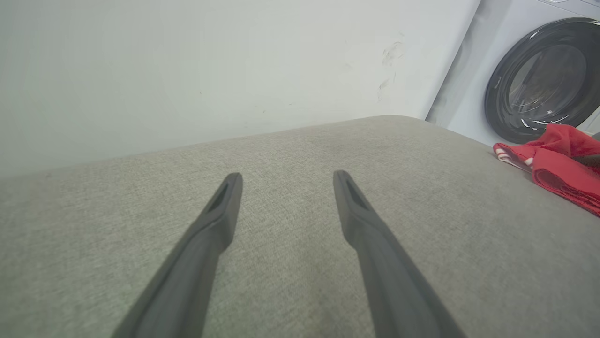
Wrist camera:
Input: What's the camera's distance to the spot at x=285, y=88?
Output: I'd say 19.3 in.
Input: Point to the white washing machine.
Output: x=538, y=80
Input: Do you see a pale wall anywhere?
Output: yes
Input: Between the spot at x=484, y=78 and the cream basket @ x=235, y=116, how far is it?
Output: No cream basket in view, so I can't say.
